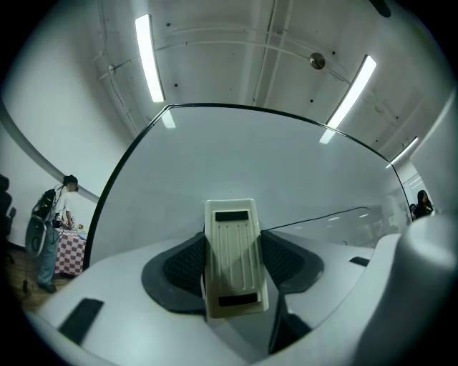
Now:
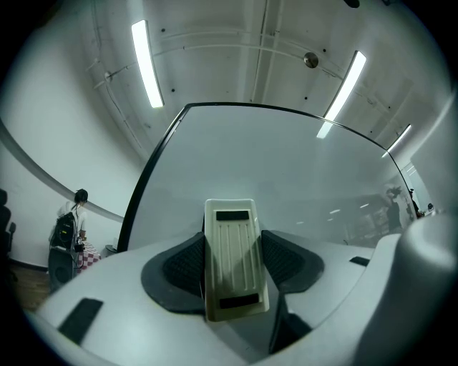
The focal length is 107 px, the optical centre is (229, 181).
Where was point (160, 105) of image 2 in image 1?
[161, 100]
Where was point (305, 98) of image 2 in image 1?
[311, 101]
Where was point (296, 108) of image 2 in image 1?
[300, 113]
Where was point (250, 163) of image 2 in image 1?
[196, 175]
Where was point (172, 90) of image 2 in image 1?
[175, 85]
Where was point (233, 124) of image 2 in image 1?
[199, 128]
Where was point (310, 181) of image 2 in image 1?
[269, 202]
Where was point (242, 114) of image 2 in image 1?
[215, 115]
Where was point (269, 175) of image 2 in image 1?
[213, 191]
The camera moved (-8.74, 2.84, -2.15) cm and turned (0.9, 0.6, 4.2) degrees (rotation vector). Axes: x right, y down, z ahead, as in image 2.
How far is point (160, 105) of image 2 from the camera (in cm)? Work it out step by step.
Match in image 1: (161, 100)
Lens distortion: too large to triangulate
Depth by eye ≈ 117.9 cm
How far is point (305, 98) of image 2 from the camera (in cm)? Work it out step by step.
Match in image 1: (311, 101)
Lens distortion: too large to triangulate
Depth by eye ≈ 167.9 cm
